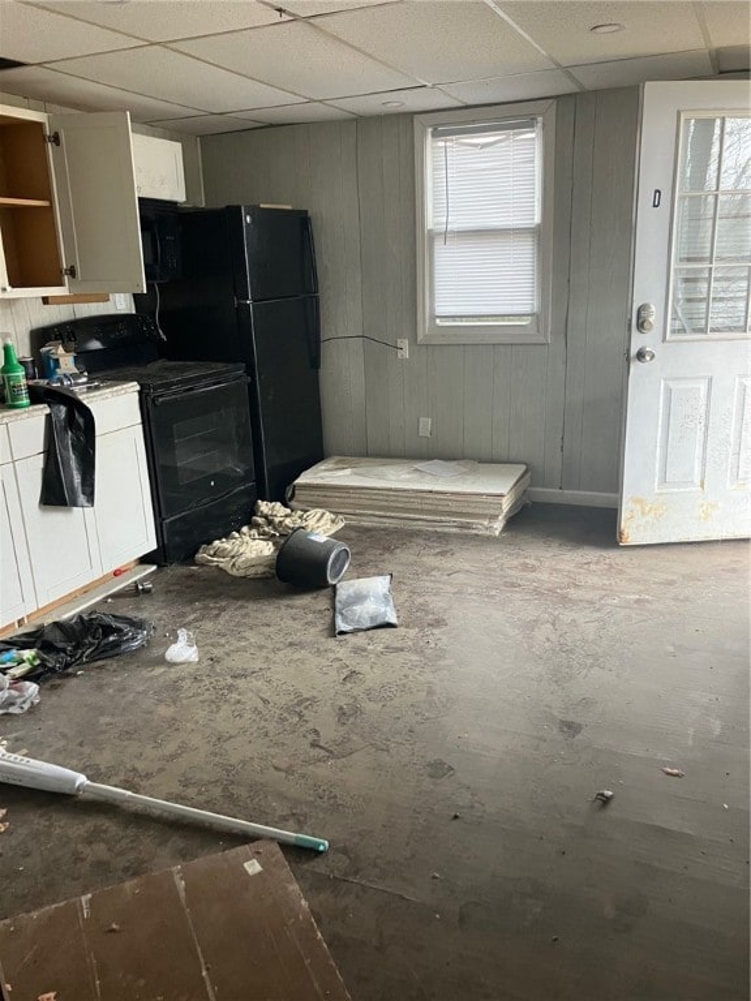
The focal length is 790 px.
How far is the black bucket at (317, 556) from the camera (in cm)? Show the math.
Edges: (275, 560), (350, 560)
True size: about 35.1 cm
Size in pixels = 350 - 275 = 75 px
Distance from the camera = focal length * true size / size in pixels = 790 * 35.1 / 75 = 369.7 cm
